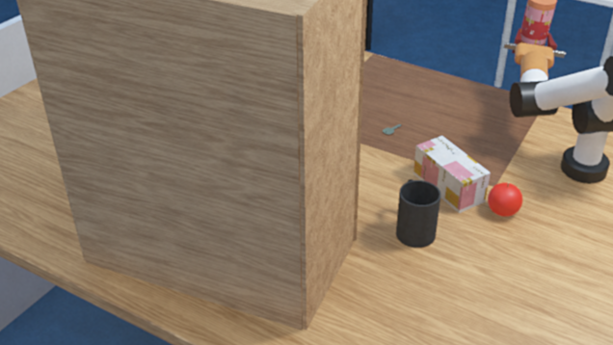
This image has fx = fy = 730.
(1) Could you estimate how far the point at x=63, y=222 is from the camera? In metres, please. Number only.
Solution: 1.35
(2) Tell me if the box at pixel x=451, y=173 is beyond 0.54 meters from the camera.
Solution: yes
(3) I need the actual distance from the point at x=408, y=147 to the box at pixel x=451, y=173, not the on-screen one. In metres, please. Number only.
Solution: 0.20
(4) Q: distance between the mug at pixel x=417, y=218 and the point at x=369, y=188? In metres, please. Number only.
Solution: 0.20
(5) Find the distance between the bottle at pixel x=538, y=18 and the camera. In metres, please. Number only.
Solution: 1.59
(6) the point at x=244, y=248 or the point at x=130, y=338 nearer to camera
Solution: point at x=244, y=248
